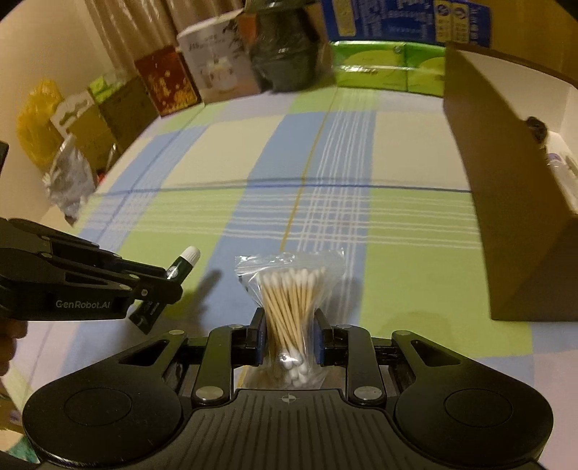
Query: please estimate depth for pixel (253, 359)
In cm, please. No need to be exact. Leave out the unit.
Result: 9
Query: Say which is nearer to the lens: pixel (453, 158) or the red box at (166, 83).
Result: pixel (453, 158)
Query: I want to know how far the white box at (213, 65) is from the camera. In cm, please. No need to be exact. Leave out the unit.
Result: 44
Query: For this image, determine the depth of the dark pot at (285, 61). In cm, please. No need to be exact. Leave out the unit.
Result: 40
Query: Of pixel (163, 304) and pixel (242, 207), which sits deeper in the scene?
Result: pixel (242, 207)
